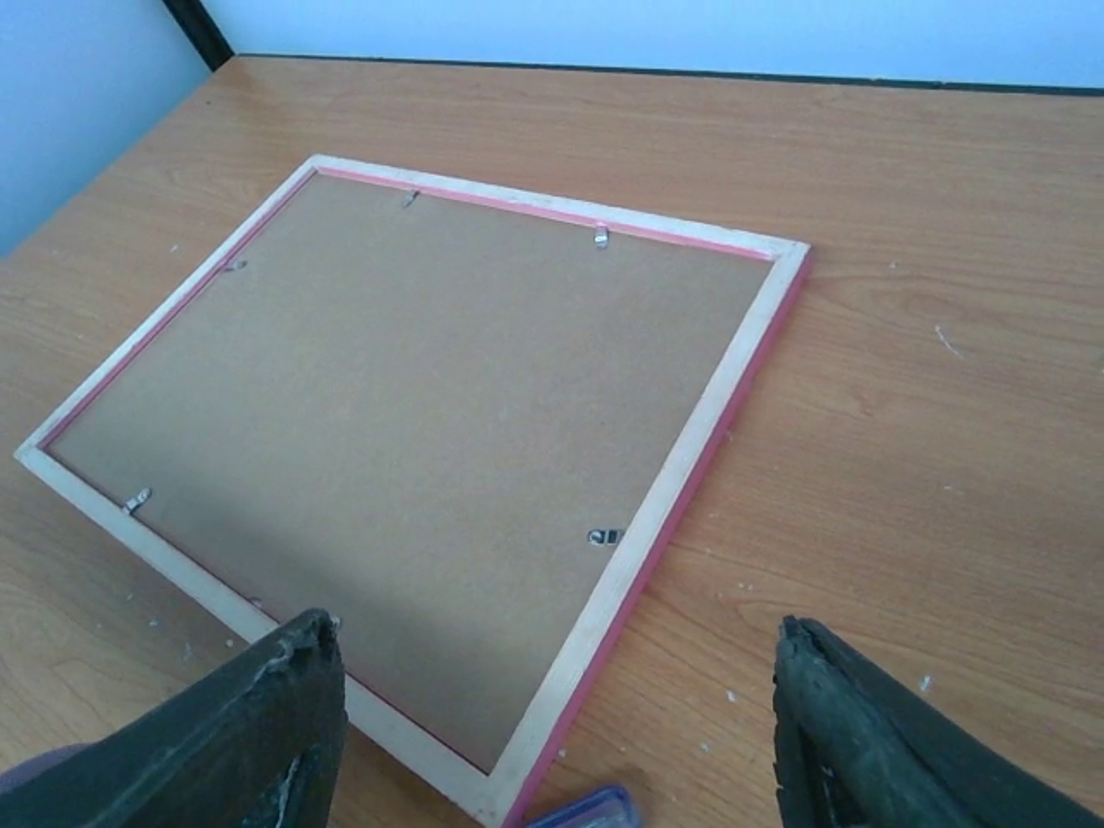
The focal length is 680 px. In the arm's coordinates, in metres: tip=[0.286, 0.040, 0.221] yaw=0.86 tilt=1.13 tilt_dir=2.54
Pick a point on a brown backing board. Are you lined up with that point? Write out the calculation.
Brown backing board: at (388, 423)
Going straight down, the gripper lands at: (689, 807)
Offset right in the picture ≈ -0.154 m
Offset up in the picture ≈ 0.202 m
Picture right, in the arm's axes = (cos(yaw), sin(yaw)) = (cos(0.86), sin(0.86)) = (0.652, 0.758)
Picture up, in the arm's axes = (-sin(yaw), cos(yaw)) = (-0.758, 0.652)
Move = offset right * picture right + offset up * picture up = -0.154 * (0.652, 0.758) + 0.202 * (-0.758, 0.652) = (-0.254, 0.015) m
New position = tip + move = (0.286, 0.040) + (-0.254, 0.015) = (0.032, 0.055) m
Length of the move = sqrt((-0.254)^2 + 0.015^2) = 0.254 m
Lined up (within 0.02 m)? 0.254 >= 0.02, so no
